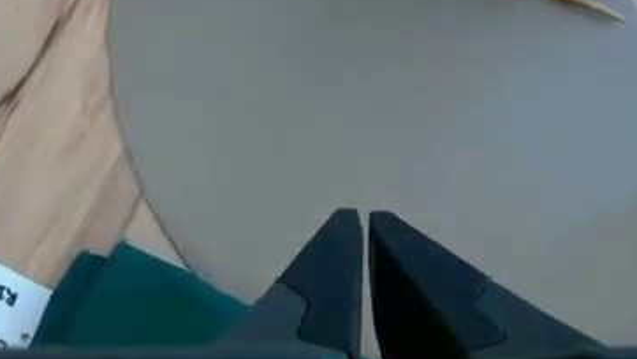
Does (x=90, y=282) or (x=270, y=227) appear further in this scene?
(x=270, y=227)

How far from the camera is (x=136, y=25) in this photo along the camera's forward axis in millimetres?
265

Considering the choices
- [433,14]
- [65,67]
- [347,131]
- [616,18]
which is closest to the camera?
[65,67]

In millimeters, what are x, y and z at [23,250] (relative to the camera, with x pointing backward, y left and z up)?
(-223, 115, -27)

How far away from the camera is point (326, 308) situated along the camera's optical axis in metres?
0.068

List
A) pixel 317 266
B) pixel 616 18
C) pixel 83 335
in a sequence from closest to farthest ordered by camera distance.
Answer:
pixel 317 266 < pixel 83 335 < pixel 616 18

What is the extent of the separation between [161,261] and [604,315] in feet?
0.791

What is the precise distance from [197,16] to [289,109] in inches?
2.55

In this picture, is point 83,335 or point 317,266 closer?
point 317,266

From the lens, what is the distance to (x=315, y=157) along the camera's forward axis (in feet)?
0.919

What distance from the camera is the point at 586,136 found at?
0.353m

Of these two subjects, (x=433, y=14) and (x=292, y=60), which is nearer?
(x=292, y=60)

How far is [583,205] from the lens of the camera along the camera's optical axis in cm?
33.5

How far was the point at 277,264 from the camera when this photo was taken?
10.15 inches

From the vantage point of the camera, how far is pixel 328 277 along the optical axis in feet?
0.252

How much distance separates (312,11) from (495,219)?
0.150 meters

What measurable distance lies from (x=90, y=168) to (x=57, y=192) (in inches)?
0.65

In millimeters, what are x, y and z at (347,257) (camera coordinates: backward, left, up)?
(-84, -4, -11)

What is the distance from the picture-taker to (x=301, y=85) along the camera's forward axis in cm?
28.9

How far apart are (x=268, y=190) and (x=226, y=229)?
2.7 centimetres

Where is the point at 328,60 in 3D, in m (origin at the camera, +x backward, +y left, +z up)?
(-0.299, -0.005, 0.063)

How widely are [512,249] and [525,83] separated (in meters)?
0.106

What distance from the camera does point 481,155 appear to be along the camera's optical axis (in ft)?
1.044
